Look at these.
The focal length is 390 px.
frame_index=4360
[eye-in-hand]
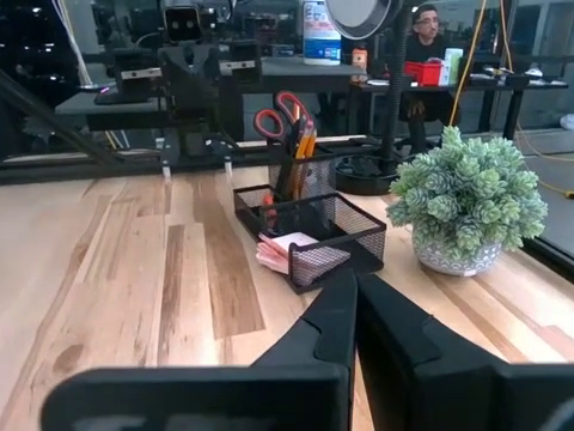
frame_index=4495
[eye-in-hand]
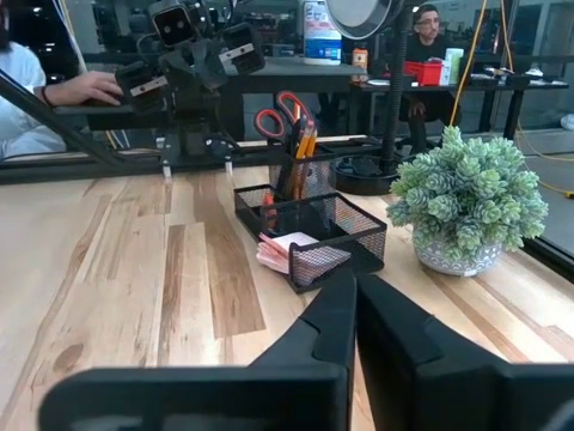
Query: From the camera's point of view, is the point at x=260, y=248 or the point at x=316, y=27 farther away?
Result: the point at x=316, y=27
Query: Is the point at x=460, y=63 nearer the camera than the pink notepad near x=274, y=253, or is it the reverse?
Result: the pink notepad near x=274, y=253
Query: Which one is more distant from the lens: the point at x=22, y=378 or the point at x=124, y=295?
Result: the point at x=124, y=295
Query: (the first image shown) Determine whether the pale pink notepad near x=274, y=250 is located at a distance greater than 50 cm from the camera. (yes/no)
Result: no
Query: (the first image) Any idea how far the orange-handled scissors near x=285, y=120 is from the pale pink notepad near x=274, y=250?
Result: 18.3 cm
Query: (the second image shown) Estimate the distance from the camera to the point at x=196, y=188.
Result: 63.8 cm
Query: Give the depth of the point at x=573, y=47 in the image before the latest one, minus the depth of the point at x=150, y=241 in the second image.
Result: 344.7 cm
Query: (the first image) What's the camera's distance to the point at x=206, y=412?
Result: 3.7 cm
